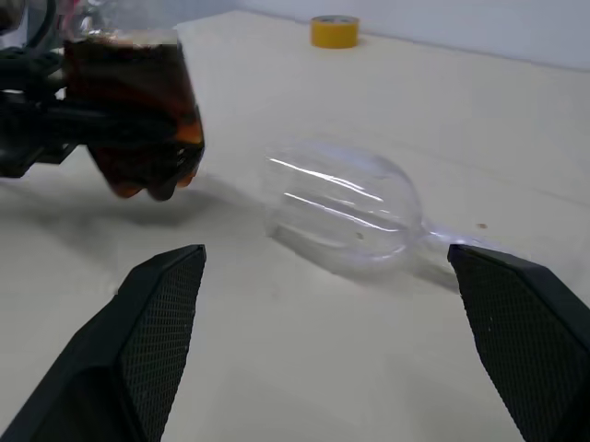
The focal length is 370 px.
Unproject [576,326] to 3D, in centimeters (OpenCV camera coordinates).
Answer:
(4.8, 1.8, 6.1)

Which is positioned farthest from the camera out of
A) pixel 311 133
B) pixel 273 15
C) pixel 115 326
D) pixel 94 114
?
pixel 273 15

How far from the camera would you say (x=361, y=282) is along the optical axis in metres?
0.23

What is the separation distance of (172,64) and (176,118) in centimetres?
3.0

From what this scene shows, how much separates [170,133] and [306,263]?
0.385 feet

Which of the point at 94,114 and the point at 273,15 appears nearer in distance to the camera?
the point at 94,114

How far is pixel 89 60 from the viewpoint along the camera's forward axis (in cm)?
19.1

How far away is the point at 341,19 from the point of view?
0.64m

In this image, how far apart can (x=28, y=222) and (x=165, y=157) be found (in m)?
0.13

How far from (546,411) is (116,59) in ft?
0.73

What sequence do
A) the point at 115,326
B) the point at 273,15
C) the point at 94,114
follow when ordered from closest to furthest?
the point at 115,326 → the point at 94,114 → the point at 273,15

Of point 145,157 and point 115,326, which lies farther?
point 145,157

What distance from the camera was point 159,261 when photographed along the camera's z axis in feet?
0.27

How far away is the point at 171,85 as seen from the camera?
20.3 centimetres

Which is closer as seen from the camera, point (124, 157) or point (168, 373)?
point (168, 373)

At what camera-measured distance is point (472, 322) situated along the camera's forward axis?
9.1 centimetres

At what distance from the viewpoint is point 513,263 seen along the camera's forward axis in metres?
0.08

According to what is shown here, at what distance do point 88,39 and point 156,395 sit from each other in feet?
0.64

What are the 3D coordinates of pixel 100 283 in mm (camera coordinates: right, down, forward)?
(-119, 38, 226)

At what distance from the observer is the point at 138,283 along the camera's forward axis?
0.241 ft

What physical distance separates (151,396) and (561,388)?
0.07 metres

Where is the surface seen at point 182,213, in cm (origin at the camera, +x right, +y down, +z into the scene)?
(-8.2, -0.7, 27.5)

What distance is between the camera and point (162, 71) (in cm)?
19.8
